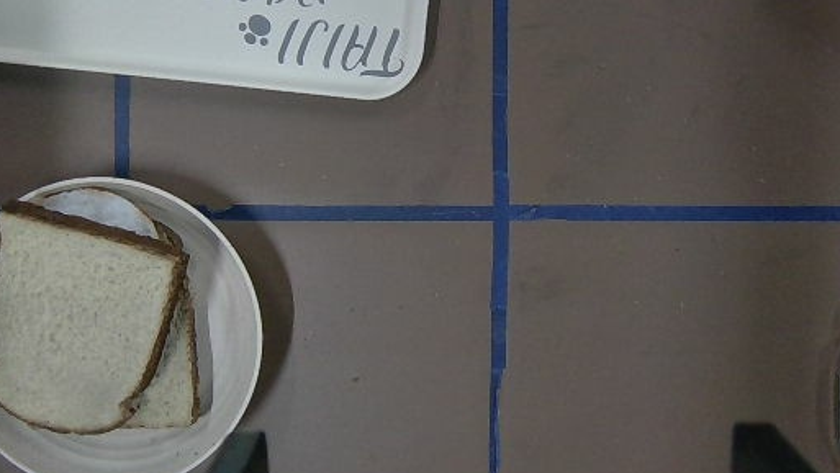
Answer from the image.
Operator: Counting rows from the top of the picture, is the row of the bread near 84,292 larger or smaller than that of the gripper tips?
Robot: smaller
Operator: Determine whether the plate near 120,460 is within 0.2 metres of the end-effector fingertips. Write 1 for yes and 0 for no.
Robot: 0
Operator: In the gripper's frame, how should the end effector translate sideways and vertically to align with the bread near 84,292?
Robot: 0.224 metres to the left / 0.047 metres down
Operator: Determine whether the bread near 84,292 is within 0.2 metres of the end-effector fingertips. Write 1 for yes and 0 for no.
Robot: 0
